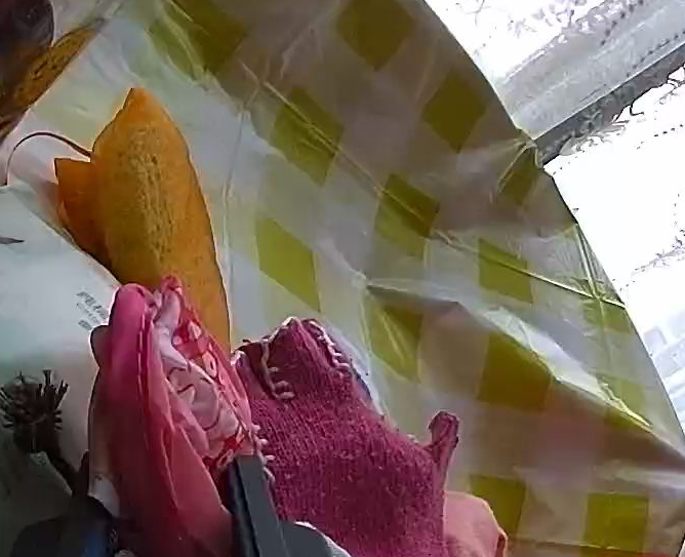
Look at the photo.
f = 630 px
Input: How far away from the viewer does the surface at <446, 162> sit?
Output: 21.4 inches
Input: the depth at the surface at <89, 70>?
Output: 12.2 inches
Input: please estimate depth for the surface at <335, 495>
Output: 8.1 inches
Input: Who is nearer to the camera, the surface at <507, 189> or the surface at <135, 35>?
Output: the surface at <135, 35>
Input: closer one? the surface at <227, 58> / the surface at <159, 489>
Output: the surface at <159, 489>
